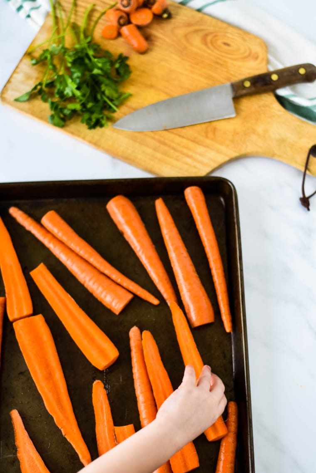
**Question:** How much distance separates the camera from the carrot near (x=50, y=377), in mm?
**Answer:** The depth is 751 millimetres.

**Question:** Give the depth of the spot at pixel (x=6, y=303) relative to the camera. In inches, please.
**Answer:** Around 31.2 inches.

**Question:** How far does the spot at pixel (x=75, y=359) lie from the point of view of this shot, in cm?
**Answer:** About 76.9 centimetres.

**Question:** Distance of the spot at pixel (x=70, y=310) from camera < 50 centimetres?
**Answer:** Nope

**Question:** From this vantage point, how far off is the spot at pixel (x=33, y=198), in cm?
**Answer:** Depth: 85.9 centimetres.

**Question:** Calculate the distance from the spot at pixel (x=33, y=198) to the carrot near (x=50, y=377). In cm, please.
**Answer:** Best guess: 25.0 centimetres.

